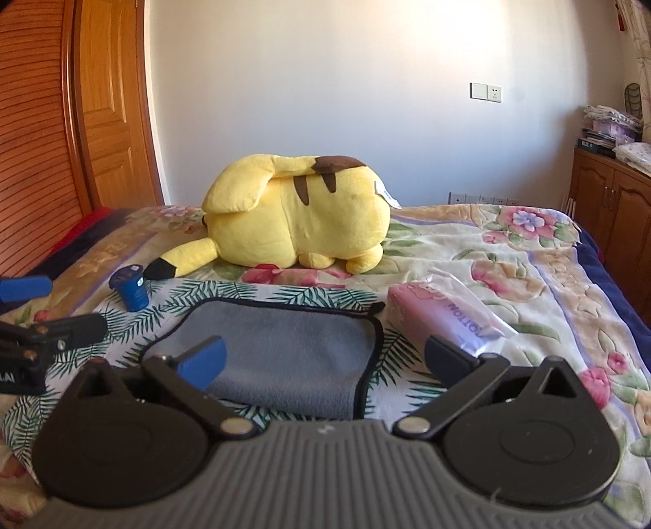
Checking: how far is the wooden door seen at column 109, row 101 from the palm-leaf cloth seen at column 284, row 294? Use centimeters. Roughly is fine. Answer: 155
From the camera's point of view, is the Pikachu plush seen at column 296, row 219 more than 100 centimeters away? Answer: no
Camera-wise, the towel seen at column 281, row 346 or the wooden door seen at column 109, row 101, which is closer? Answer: towel
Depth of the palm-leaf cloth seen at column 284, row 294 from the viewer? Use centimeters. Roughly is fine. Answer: 48
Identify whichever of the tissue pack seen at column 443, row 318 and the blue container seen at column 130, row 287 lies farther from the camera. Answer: blue container
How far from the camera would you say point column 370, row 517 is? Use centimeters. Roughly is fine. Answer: 3
